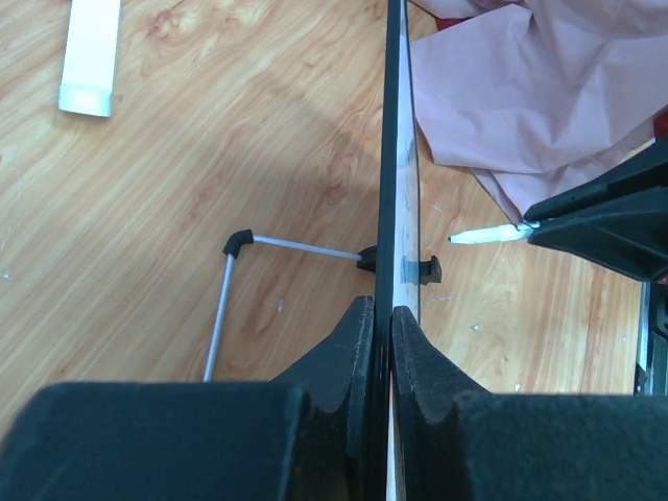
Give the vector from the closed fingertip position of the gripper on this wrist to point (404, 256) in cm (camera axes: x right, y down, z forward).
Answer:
(1.2, -1.8, 2.5)

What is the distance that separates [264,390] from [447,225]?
401 millimetres

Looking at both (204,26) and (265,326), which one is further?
(204,26)

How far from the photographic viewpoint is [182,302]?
31.3 centimetres

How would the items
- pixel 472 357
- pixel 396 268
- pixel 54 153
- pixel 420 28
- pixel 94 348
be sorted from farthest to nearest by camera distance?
pixel 420 28
pixel 472 357
pixel 54 153
pixel 94 348
pixel 396 268

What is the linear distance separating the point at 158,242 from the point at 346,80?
23.9cm

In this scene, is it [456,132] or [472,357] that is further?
[456,132]

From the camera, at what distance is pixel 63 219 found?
1.010 feet

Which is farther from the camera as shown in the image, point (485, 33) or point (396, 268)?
point (485, 33)

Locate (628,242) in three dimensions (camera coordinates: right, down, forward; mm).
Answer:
(170, -5, 241)

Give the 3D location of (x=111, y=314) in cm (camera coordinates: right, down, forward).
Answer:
(-13.8, 4.0, 29.6)

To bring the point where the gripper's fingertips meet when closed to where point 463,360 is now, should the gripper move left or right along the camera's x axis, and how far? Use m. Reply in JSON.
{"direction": "right", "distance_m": 0.094}

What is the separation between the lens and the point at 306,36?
17.54 inches

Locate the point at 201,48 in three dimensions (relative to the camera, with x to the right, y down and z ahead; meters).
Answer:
(-0.111, -0.171, 0.396)

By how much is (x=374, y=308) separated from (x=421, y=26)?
1.575ft

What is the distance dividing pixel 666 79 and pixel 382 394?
0.402m

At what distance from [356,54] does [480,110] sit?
0.462 feet

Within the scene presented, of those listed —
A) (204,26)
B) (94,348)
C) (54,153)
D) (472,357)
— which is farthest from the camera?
(204,26)

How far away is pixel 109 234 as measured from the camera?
12.35 inches

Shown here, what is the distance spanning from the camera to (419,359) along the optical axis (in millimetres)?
91

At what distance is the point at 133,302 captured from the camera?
0.303 metres

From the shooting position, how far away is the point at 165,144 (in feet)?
1.153

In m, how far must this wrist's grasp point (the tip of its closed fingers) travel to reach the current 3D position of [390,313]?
0.017

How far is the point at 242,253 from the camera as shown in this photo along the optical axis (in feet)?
1.118

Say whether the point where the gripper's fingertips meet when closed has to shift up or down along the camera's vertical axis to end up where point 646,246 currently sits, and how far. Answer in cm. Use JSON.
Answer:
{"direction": "up", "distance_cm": 2.2}

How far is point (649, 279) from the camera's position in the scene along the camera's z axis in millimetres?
250

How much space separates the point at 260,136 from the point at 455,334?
23.4cm
